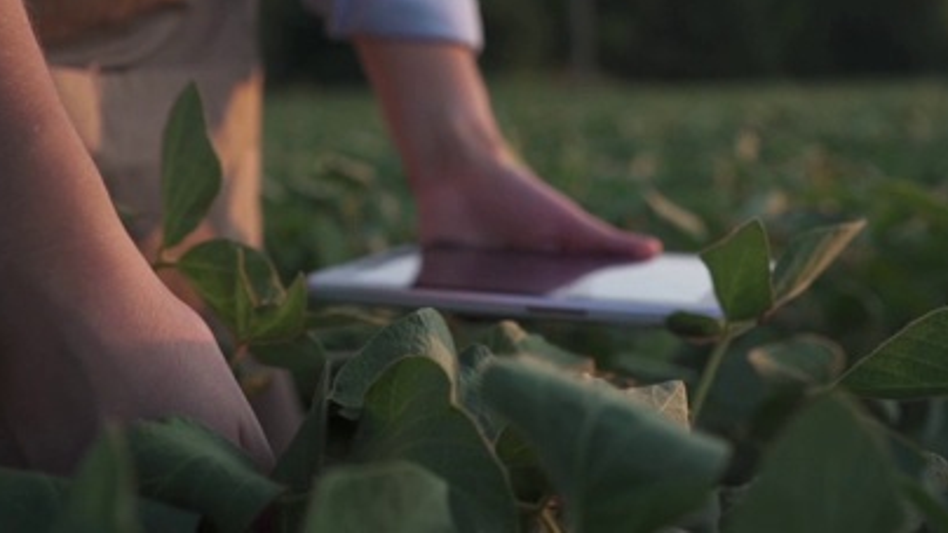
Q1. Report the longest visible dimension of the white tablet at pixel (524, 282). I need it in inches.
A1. 9.5 inches.

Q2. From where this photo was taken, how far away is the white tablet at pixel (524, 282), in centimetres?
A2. About 141.8 centimetres.

